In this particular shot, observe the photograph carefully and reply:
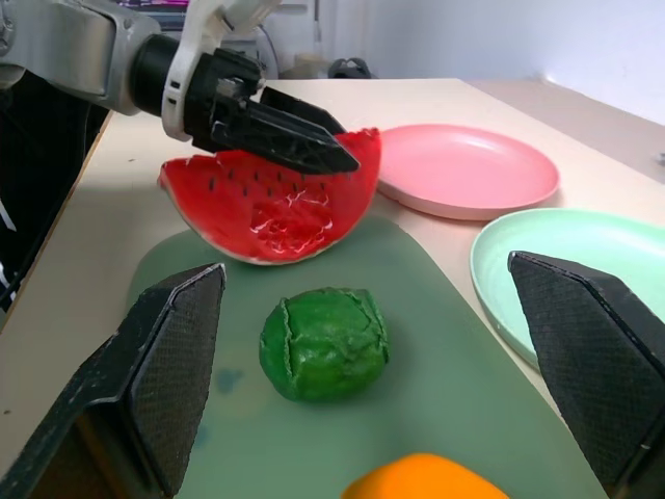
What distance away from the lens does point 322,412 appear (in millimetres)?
199

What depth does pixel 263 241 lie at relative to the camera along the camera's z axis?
276mm

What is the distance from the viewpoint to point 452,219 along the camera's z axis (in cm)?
35.0

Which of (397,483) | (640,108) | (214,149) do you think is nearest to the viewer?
(397,483)

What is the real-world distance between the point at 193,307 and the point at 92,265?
9.77 inches

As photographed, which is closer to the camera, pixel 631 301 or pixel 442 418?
pixel 631 301

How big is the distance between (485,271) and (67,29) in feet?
0.954

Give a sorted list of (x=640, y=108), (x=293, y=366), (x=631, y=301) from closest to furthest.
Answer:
(x=631, y=301) < (x=293, y=366) < (x=640, y=108)

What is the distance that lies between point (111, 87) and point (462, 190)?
29.6 cm

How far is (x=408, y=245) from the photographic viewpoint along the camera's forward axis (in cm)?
31.5

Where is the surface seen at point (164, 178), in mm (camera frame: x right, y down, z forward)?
(-95, -41, 238)

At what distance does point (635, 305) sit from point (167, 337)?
78 mm

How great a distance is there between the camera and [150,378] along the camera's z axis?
0.062 metres

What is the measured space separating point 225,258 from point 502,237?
210 mm

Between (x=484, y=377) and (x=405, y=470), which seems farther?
(x=484, y=377)

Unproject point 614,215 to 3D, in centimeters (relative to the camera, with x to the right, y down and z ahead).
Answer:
(22.9, -2.6, 32.6)

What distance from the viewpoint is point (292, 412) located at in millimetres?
199

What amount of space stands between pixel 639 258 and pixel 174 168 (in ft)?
1.089

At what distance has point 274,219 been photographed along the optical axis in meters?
0.278

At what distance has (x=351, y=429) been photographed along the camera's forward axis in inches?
7.58

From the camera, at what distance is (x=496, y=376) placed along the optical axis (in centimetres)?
21.8

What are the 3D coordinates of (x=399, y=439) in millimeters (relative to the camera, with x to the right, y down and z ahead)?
(33, 88, 189)

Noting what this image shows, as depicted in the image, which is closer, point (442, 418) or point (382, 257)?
point (442, 418)
